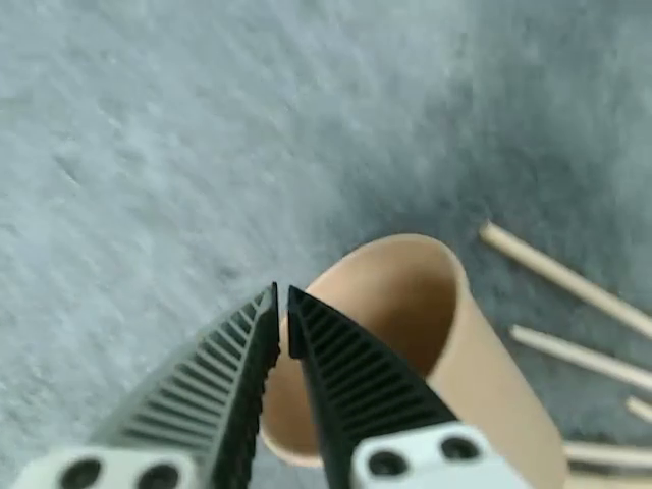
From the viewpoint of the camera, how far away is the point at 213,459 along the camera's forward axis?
7.6 centimetres

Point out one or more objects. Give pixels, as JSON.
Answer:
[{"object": "paper cup", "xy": [479, 347]}]

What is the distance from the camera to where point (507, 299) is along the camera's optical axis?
0.161 m

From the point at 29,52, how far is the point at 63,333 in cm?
9.6

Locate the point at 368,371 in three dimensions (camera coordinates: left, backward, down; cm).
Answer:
(-1.1, -9.5, 2.7)

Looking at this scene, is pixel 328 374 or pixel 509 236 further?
pixel 509 236

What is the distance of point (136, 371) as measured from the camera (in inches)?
6.96

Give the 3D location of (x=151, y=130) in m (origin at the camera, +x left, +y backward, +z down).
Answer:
(0.050, -0.142, -0.033)

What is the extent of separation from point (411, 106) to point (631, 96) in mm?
62

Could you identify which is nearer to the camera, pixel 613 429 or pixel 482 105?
pixel 482 105

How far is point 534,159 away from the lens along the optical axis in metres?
0.139

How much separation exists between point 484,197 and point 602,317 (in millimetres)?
65

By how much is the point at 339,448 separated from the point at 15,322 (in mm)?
145

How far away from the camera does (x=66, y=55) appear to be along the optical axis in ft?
0.446

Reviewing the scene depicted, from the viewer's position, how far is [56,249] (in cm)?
15.9

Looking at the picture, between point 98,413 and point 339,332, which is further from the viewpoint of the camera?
point 98,413

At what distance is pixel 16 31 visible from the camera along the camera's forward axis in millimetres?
135

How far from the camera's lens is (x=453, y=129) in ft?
0.453
